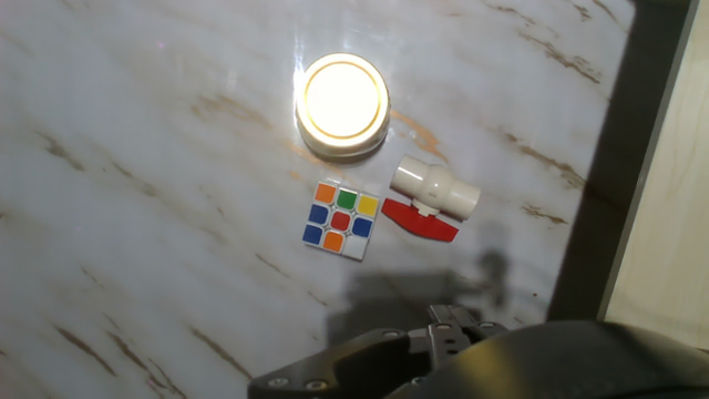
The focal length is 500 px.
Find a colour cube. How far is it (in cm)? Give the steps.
Position in the image: (343, 208)
Opposite edges: (310, 210), (372, 229)
Span in pixels = sqrt((372 - 310)^2 + (229 - 210)^2) = 65 px
Real span: about 5.4 cm
Distance from the camera = focal length * real span / span in pixels = 500 * 5.4 / 65 = 41.5 cm
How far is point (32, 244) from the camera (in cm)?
46.9
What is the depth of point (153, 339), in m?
0.475
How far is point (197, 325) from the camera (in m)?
0.475
